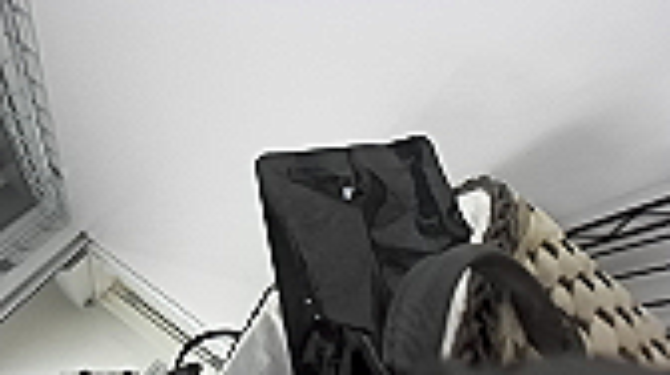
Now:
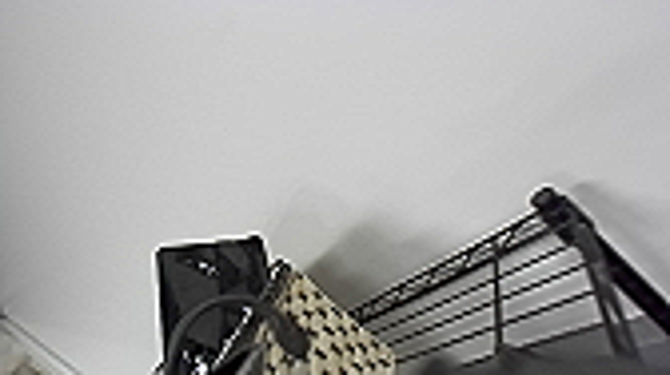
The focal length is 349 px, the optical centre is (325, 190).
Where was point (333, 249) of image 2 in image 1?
[506, 166]
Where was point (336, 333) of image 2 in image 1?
[618, 321]
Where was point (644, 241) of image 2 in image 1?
out of view
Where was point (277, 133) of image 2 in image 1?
out of view
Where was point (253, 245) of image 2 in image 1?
[418, 151]
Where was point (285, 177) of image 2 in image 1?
[445, 39]
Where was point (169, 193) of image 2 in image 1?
[244, 93]
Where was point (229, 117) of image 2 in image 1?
out of view
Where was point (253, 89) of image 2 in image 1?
out of view
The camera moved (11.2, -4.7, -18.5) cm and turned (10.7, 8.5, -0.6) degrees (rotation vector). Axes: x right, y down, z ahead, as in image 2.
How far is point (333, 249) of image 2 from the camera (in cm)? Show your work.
Match in image 1: (506, 166)
Lens distortion: small
With the camera's turn undone = (506, 166) rotated by (-10.7, -8.5, 0.6) degrees = (445, 233)
Disparity in x = 445 - 333 = 112 px
Pixels from centre = 445 - 325 = 120 px
Depth = (focal length * move right - pixels from centre * move ahead) / disparity = (349 * 11.2 - 120 * (-18.5)) / 112 = (3908.8 - (-2220)) / 112 = 6128.8 / 112 = 54.7 cm
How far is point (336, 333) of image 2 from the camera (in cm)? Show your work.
Match in image 1: (618, 321)
Lens distortion: small
With the camera's turn undone = (618, 321) rotated by (-10.7, -8.5, 0.6) degrees = (558, 385)
Disparity in x = 558 - 336 = 222 px
Pixels from centre = 558 - 325 = 233 px
Depth = (focal length * move right - pixels from centre * move ahead) / disparity = (349 * 11.2 - 233 * (-18.5)) / 222 = (3908.8 - (-4310.5)) / 222 = 8219.3 / 222 = 37.0 cm
